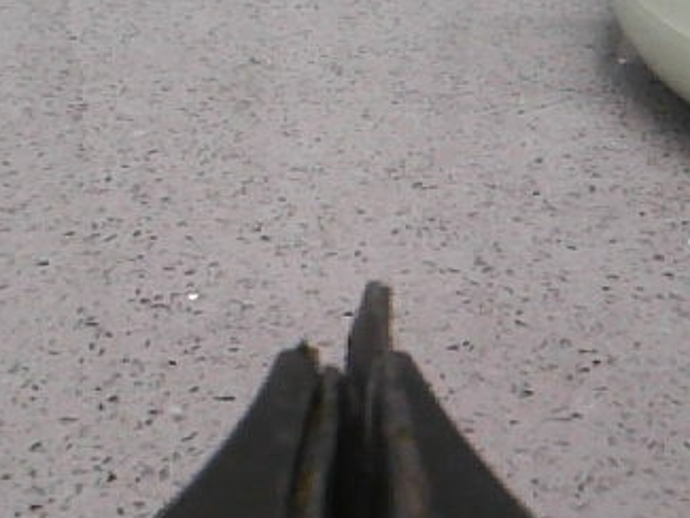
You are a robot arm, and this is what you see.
range to pixel x=111, y=119:
0.318 m
pixel x=576, y=7 z-depth:
0.422 m
viewer distance to pixel x=580, y=9:
0.420 m
camera range to pixel x=648, y=347:
0.234 m
range to pixel x=393, y=7:
0.413 m
